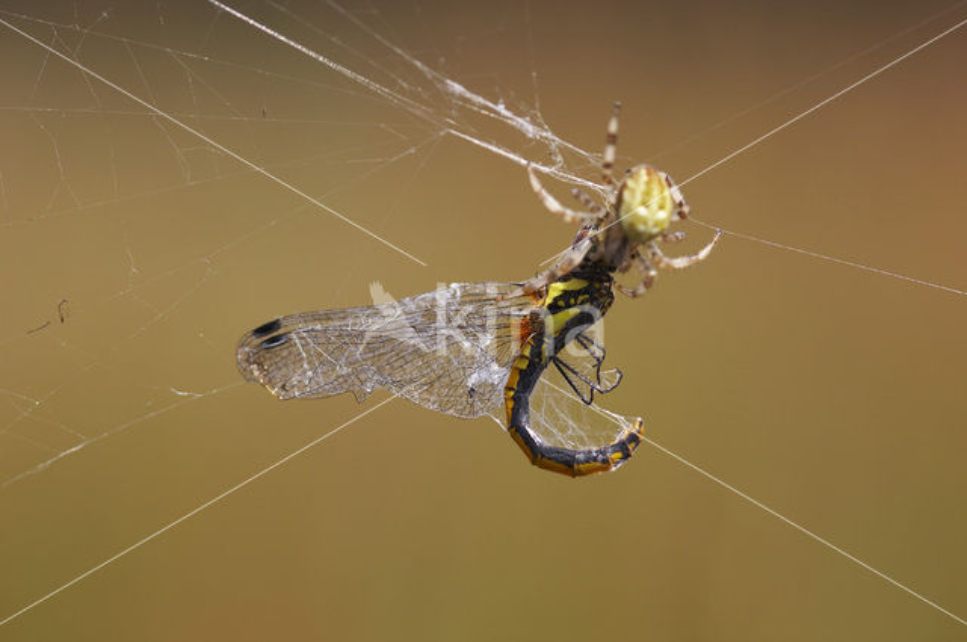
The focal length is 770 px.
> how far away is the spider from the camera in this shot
2.6 inches.
